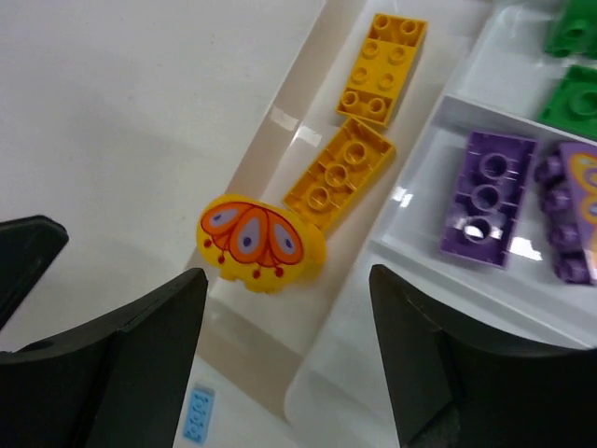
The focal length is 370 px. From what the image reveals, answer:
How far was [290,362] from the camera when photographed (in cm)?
22.2

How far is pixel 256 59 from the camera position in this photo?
260mm

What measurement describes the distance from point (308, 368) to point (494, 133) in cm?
16.0

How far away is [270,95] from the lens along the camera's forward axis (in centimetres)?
25.3

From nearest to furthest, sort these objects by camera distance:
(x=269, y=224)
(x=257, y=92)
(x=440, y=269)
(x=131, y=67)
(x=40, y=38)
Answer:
(x=269, y=224), (x=440, y=269), (x=257, y=92), (x=131, y=67), (x=40, y=38)

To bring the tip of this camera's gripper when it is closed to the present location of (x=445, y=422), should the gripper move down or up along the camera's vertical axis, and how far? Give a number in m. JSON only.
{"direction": "down", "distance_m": 0.021}

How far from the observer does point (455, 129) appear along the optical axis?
0.204 meters

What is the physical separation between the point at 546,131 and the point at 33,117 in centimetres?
39.4

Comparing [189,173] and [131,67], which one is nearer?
[189,173]

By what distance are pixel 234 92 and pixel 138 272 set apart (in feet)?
0.484

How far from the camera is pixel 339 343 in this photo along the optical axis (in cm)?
21.2

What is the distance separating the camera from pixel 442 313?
0.094 m

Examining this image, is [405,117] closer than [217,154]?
Yes

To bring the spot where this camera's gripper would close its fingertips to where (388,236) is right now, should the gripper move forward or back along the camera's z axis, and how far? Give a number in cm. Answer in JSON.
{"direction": "forward", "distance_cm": 6.0}

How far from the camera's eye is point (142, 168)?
0.281m

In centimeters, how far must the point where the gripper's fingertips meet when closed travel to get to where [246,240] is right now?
3.9

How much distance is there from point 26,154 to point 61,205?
2.74 inches

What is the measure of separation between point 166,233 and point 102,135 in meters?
0.108

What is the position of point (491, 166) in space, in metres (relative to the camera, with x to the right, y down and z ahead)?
(0.094, -0.030, 0.180)

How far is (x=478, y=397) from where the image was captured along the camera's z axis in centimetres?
6.1

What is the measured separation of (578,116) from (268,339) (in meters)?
0.204

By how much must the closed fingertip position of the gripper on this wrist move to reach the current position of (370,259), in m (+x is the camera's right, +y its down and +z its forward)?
(0.045, -0.001, 0.061)

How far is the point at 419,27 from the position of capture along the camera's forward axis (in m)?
0.202

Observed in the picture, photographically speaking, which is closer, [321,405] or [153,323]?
[153,323]

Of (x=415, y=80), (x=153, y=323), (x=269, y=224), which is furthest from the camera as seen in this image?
(x=415, y=80)

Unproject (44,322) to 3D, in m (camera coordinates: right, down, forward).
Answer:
(-0.206, 0.077, 0.293)

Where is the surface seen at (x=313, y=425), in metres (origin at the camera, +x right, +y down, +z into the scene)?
(0.008, 0.115, 0.213)
